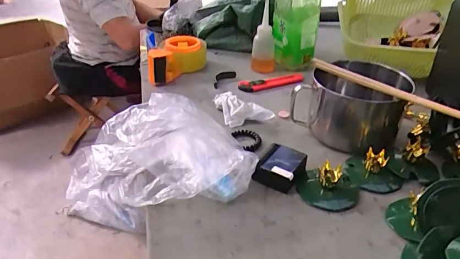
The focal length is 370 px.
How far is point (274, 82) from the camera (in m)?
0.71
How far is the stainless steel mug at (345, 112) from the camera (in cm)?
56.7
